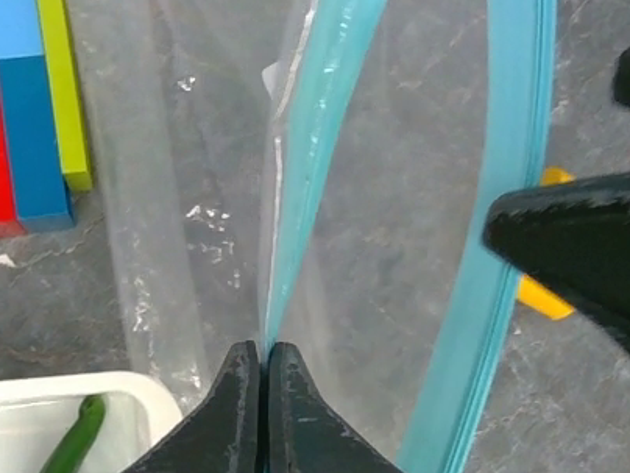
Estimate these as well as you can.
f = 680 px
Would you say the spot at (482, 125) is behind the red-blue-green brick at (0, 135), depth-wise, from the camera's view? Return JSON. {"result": true}
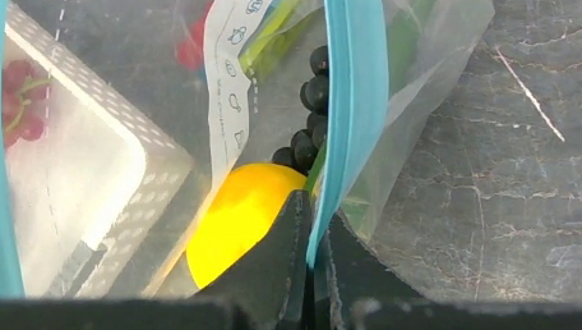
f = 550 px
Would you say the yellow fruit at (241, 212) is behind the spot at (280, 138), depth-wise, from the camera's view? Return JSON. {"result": false}
